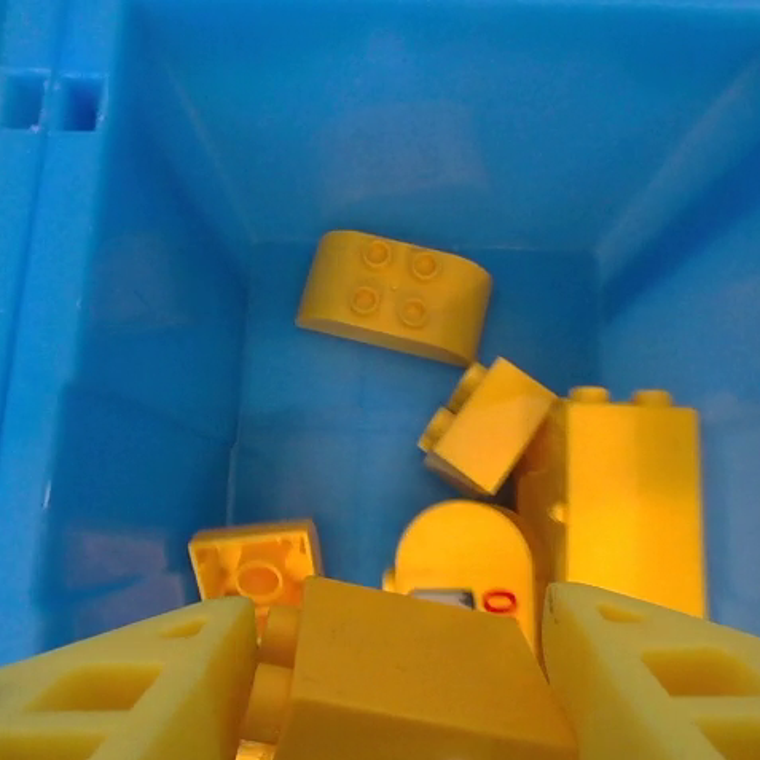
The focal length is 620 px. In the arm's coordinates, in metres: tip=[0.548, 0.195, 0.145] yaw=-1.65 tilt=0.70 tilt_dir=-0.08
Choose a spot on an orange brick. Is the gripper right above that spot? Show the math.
Orange brick: pixel (421, 693)
Going straight down, the gripper lands at: (398, 618)
Error right in the picture ≈ 0.003 m
Error up in the picture ≈ -0.007 m
Picture right, in the arm's axes = (cos(yaw), sin(yaw)) = (cos(-1.65), sin(-1.65)) = (-0.079, -0.997)
Picture up, in the arm's axes = (-sin(yaw), cos(yaw)) = (0.997, -0.079)
Move = error right × picture right + error up × picture up = 0.003 × (-0.079, -0.997) + (-0.007) × (0.997, -0.079) = (-0.007, -0.002) m
Target = tip + move = (0.548, 0.195) + (-0.007, -0.002) = (0.541, 0.193) m
Distance to move = √((-0.007)² + (-0.002)²) = 0.007 m
Lined up (within 0.02 m)? 0.007 < 0.02, so yes
